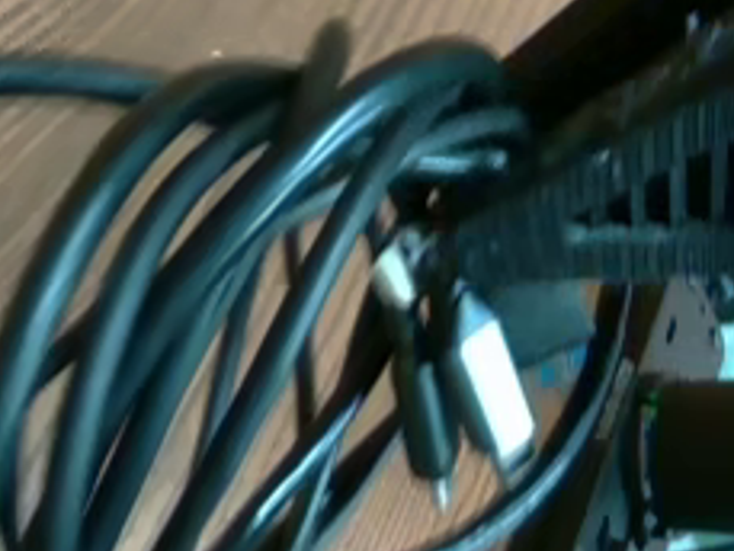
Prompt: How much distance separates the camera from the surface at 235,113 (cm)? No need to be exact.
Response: 11 cm

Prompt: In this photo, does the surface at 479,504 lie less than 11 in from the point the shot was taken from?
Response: no

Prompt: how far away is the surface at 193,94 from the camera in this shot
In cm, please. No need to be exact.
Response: 11 cm

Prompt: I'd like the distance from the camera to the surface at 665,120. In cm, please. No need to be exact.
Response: 13 cm

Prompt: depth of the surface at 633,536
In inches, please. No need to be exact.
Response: 17 in

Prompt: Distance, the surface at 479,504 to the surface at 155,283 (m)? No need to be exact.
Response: 0.31 m

